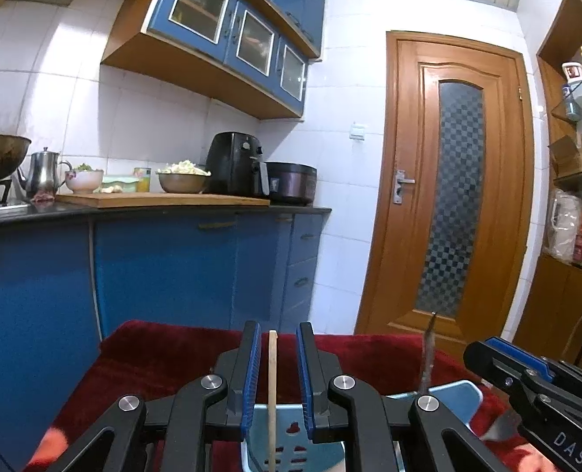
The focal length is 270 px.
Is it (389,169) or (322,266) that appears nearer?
(389,169)

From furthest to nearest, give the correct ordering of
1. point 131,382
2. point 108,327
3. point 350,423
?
point 108,327 → point 131,382 → point 350,423

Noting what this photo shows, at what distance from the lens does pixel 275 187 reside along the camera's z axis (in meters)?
1.35

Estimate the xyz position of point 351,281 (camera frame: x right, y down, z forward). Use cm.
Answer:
(34.3, 25.3, 150.2)

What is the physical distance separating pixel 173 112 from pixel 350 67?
3.407 feet

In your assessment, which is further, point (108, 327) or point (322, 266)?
point (322, 266)

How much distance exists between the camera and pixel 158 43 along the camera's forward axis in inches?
25.57

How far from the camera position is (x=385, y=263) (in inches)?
55.41

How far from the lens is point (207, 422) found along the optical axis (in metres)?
0.06

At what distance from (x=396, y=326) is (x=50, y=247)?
153.4 centimetres

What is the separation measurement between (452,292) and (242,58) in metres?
1.52

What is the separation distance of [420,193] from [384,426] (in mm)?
1433

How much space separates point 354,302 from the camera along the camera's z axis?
1.50m

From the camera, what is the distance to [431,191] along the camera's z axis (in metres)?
1.27

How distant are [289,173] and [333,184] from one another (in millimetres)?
300

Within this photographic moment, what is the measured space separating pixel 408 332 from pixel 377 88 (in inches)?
54.02

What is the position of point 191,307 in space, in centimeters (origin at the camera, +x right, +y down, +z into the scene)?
(-27.9, 19.7, 70.8)

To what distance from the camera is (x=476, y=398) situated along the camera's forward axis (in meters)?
0.16

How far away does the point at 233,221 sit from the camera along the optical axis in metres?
0.82

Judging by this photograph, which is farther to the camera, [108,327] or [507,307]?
[507,307]

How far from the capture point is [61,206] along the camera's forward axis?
1.286 feet

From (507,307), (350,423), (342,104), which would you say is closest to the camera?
(350,423)

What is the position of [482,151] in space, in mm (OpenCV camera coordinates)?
(1004, -465, 1131)
